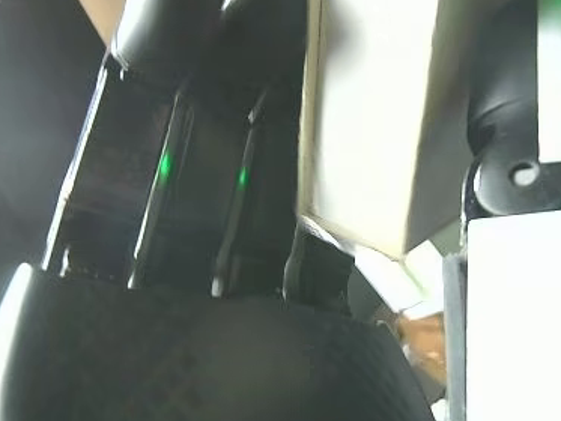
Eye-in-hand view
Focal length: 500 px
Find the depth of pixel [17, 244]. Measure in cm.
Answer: 79.4 cm
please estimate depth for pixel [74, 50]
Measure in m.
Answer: 0.806 m
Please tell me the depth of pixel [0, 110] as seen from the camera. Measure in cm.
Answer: 75.8 cm
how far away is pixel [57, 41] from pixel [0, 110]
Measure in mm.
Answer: 134 mm
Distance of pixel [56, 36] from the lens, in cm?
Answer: 79.5 cm
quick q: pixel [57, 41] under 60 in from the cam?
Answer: yes
